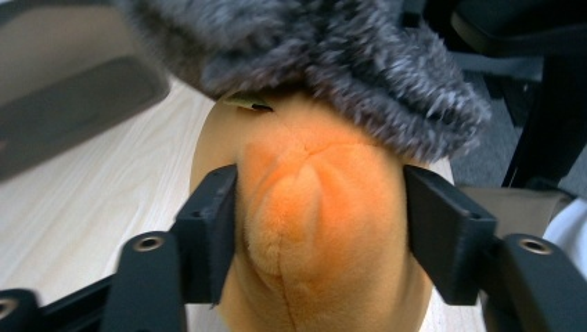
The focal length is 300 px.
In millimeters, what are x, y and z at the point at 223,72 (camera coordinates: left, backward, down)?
(21, -94, -29)

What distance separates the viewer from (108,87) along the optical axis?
12.35 inches

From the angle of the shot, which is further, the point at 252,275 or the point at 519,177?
the point at 519,177

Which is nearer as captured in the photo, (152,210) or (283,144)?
(283,144)

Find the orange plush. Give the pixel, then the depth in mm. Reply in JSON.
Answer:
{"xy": [319, 208], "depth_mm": 74}

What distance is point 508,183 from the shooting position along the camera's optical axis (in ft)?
1.445

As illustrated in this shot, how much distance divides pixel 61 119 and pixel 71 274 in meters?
0.170

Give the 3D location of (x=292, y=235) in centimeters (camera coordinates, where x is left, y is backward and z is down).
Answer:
(0.0, -7.1, 1.7)

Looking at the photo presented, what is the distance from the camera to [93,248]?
0.201m

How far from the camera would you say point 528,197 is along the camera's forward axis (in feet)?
1.001

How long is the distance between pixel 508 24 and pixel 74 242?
382 millimetres

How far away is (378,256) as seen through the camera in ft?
0.257

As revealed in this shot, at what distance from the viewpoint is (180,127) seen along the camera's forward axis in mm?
272

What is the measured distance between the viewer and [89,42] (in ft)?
1.260

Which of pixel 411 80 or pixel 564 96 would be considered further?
pixel 564 96

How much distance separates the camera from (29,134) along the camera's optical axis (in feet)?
0.908

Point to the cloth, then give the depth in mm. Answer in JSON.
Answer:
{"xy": [332, 62], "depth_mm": 74}

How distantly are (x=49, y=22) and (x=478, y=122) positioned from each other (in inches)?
22.22

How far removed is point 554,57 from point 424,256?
342 millimetres
